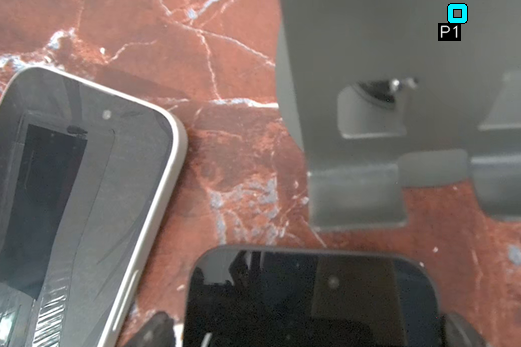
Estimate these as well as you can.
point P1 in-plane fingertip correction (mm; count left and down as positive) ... -23, -80
